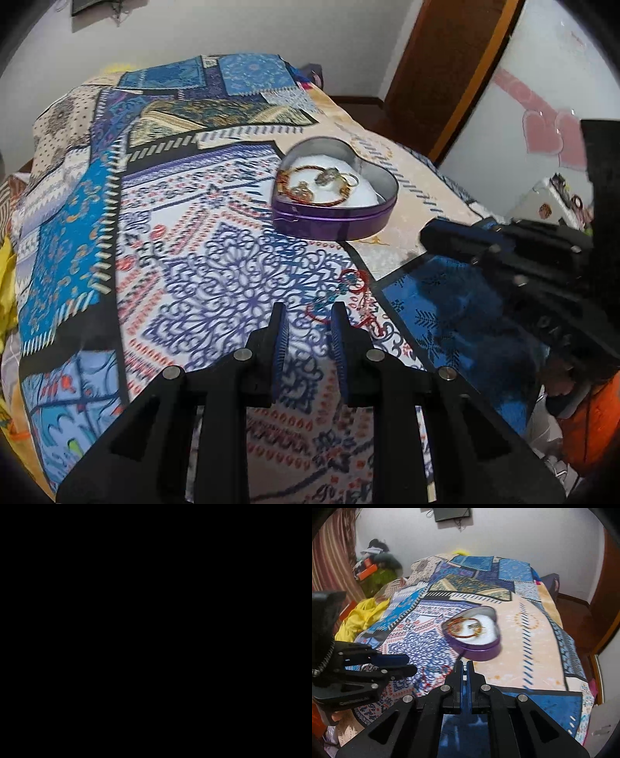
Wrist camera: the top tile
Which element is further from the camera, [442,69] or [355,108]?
[355,108]

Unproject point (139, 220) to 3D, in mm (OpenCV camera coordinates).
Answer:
(-141, -24, 158)

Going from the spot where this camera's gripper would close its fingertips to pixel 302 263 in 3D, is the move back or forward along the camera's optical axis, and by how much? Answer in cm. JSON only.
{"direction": "forward", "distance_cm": 3.5}

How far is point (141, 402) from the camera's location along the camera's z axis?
4.7 cm

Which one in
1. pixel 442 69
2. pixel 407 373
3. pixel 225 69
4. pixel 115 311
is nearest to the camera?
pixel 407 373

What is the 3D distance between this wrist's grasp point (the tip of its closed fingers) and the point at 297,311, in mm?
17

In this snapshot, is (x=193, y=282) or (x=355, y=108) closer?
(x=193, y=282)

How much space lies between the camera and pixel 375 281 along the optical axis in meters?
0.162

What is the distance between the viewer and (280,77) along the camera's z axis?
534 millimetres

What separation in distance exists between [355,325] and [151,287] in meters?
0.137

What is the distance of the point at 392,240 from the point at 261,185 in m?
0.124

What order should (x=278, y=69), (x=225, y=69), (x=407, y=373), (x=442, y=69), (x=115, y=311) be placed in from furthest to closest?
(x=442, y=69) > (x=278, y=69) > (x=225, y=69) > (x=115, y=311) > (x=407, y=373)

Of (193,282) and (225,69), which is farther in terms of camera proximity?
(225,69)

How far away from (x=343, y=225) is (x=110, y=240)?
0.592 ft

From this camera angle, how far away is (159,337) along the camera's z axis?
114 mm

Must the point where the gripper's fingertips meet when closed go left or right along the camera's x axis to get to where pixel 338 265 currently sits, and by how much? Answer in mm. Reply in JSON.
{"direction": "right", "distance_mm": 20}

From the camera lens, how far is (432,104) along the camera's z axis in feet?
4.639

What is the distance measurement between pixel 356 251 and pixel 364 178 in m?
0.071

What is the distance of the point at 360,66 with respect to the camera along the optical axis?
4.850 ft

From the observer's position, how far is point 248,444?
8.2cm

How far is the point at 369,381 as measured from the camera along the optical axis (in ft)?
0.227

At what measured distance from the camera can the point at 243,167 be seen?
216 millimetres

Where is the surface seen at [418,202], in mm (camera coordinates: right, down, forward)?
(104, -46, 211)

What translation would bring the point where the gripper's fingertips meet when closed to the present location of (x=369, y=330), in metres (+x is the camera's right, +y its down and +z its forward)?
(0.038, 0.016, 0.012)

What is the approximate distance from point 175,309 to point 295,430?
0.102m

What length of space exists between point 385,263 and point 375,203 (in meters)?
0.047

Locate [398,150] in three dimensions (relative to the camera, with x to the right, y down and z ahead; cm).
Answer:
(11.6, -13.0, 27.7)
